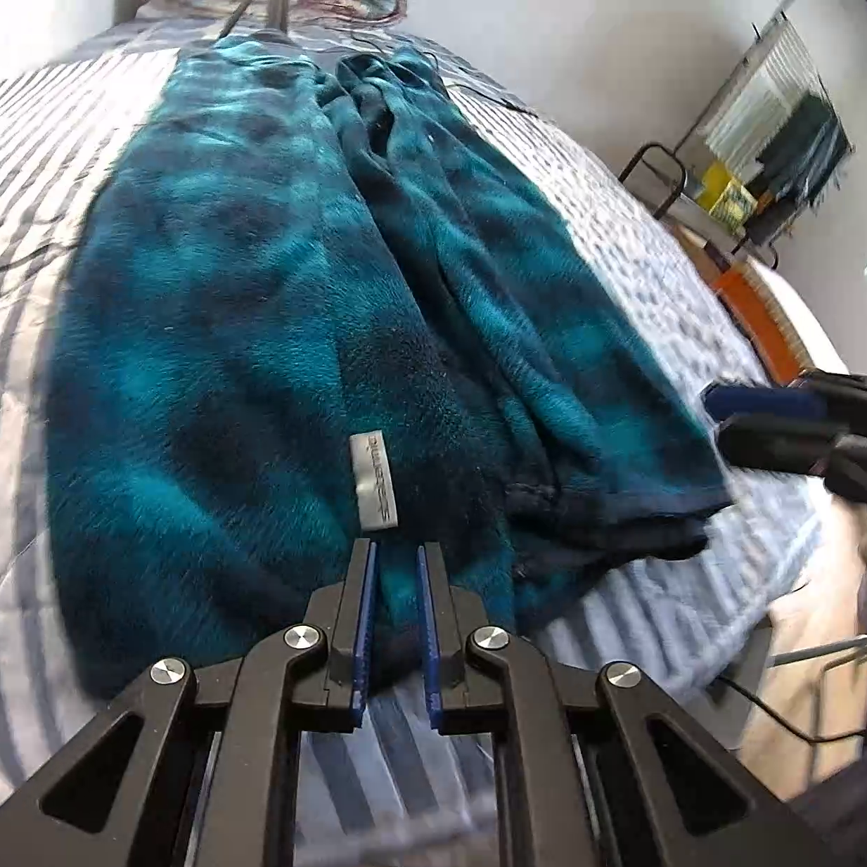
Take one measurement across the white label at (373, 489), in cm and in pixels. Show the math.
Real span: about 3.2 cm
Edge pixels: (364, 433), (380, 531)
Span in pixels = sqrt((380 - 364)^2 + (531 - 433)^2) = 99 px
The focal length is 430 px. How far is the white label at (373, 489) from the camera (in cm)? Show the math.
Distance = focal length * real span / span in pixels = 430 * 3.2 / 99 = 13.9 cm
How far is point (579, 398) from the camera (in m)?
0.20
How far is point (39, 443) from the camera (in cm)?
12.3
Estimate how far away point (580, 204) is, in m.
0.41
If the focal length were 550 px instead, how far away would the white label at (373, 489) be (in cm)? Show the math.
Distance = focal length * real span / span in pixels = 550 * 3.2 / 99 = 17.8 cm
